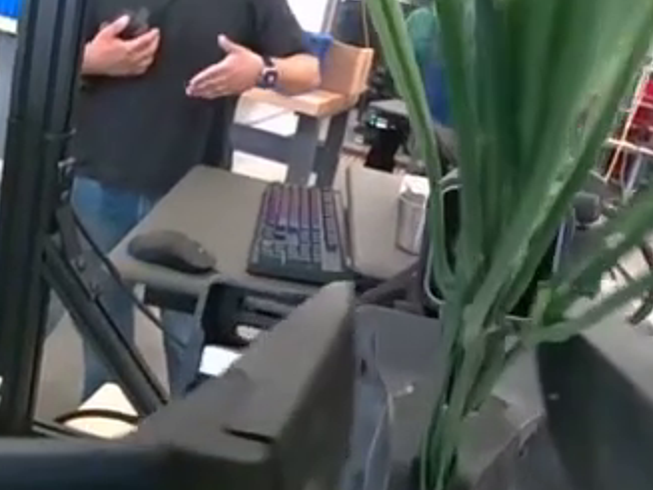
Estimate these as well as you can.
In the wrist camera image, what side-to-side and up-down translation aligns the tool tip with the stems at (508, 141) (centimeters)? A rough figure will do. right: 1; up: 3
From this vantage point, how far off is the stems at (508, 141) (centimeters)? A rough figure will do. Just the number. 9
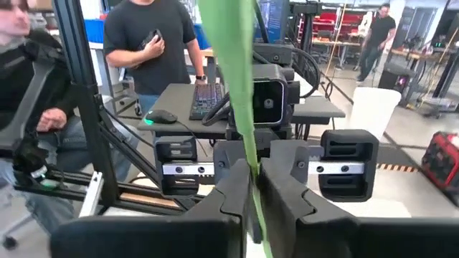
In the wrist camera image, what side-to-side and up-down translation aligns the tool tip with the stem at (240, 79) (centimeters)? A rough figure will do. left: 1; up: 4
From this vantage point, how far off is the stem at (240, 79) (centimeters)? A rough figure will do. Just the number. 7
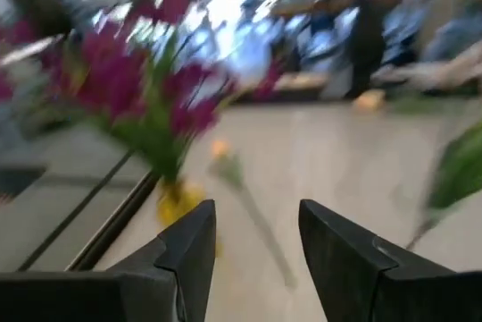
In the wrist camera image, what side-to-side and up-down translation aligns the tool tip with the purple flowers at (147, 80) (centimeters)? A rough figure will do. left: 8; up: 4
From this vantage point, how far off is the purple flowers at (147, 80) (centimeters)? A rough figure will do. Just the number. 25
